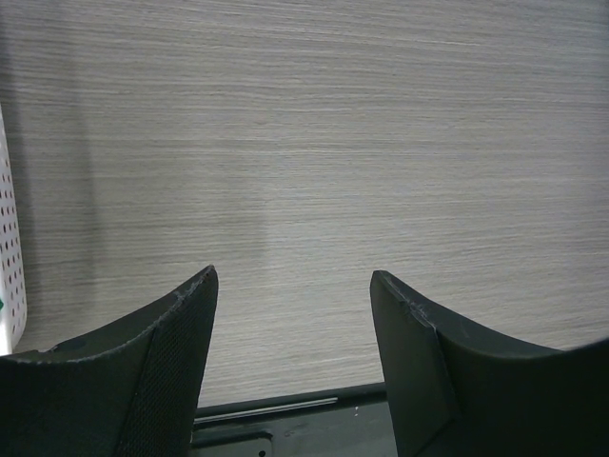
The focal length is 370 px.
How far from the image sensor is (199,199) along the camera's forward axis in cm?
31.2

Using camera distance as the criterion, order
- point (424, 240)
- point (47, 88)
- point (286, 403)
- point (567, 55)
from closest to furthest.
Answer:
point (47, 88), point (286, 403), point (424, 240), point (567, 55)

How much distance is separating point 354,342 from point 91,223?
251 mm

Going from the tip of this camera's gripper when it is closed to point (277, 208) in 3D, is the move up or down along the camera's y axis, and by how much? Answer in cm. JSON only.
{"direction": "up", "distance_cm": 3.7}

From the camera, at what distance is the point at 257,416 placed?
33.7cm

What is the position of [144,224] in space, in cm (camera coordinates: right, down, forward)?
(-13.1, -0.5, 30.3)

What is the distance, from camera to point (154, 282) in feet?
1.009

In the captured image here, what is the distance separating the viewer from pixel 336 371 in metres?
0.353

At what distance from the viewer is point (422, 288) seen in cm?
37.0

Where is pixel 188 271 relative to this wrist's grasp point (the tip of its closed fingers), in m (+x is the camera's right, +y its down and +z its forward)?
(-0.095, 0.016, 0.165)

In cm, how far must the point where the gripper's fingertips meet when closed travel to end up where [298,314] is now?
19.9

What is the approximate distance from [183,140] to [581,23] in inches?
17.04

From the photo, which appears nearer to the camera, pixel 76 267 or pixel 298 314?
pixel 76 267

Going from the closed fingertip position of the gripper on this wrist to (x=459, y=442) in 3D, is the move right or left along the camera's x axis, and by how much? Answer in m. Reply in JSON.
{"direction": "right", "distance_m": 0.034}

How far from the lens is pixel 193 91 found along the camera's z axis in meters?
0.306

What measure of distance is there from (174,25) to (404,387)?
315 mm

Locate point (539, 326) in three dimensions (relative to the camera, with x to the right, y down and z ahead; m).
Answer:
(0.259, 0.106, 0.409)

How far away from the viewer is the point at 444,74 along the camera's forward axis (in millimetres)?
361

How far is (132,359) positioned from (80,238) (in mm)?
263

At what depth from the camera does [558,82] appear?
15.53 inches

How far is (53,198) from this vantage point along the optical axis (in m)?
0.285

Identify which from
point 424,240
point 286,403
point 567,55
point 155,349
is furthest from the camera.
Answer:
point 567,55

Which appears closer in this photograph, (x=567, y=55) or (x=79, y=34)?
(x=79, y=34)

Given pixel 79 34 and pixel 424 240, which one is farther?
pixel 424 240

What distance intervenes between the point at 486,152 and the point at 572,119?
0.383ft

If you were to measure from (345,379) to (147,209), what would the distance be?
23.6 cm

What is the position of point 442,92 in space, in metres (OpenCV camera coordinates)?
(0.133, -0.134, 0.362)
